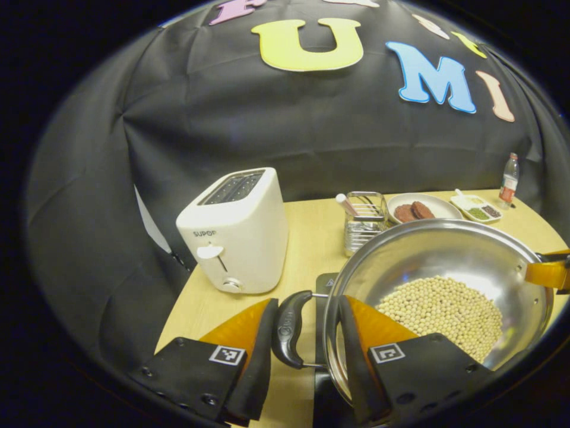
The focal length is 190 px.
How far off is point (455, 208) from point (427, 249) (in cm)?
34.8

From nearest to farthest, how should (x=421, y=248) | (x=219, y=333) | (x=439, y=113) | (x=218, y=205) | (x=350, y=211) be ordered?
(x=219, y=333) < (x=421, y=248) < (x=218, y=205) < (x=350, y=211) < (x=439, y=113)

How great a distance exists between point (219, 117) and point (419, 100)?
618mm

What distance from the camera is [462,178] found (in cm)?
47.9

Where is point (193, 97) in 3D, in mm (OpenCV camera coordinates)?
(-285, -394, 416)

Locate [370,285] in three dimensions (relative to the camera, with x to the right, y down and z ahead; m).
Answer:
(0.093, 0.090, 0.182)

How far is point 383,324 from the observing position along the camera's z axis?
84 millimetres

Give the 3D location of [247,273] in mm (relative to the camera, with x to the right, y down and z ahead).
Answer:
(-58, 102, 271)

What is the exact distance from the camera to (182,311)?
27.4 centimetres

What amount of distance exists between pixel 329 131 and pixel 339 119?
52 millimetres

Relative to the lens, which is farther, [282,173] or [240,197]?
[282,173]

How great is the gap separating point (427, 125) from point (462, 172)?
26.7 centimetres

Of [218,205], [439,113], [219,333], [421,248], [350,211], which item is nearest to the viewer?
[219,333]

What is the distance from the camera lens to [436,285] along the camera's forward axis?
0.166 metres

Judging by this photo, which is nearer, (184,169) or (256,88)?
(256,88)

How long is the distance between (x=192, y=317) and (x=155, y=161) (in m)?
0.551

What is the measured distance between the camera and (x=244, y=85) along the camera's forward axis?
0.406 m

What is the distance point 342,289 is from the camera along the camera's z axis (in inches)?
5.67

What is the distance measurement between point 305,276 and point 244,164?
40.3 cm

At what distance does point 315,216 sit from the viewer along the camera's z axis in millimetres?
512

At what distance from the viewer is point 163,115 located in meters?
0.432

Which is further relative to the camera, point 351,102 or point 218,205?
point 351,102

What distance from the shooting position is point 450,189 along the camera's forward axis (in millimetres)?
521
